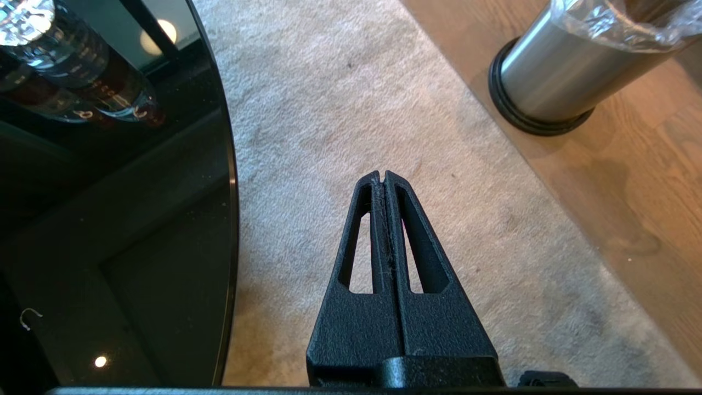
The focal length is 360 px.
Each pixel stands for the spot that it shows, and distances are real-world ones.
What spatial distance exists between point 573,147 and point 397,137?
0.376 metres

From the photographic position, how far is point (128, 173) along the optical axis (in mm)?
271

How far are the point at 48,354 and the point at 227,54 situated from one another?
68.2 centimetres

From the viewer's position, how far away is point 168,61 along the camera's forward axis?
287mm

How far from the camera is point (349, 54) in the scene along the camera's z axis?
77.8 centimetres

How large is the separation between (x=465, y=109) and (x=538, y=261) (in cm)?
34.5

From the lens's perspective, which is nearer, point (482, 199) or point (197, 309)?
point (197, 309)

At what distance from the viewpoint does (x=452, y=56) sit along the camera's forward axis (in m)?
0.789

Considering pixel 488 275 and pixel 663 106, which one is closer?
pixel 488 275

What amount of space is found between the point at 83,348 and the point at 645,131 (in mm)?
1002

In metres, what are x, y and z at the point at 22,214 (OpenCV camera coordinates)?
(-0.247, 0.007, 0.268)

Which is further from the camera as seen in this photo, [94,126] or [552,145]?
[552,145]

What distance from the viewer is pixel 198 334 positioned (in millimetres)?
251

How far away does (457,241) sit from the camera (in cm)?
70.8

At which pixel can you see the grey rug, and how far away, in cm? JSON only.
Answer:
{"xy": [340, 109], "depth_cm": 75.3}

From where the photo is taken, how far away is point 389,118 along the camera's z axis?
752 mm

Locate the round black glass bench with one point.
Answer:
(181,230)

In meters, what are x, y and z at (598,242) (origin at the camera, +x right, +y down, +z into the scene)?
(0.500, 0.076, 0.715)

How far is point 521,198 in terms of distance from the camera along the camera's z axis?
0.726 meters
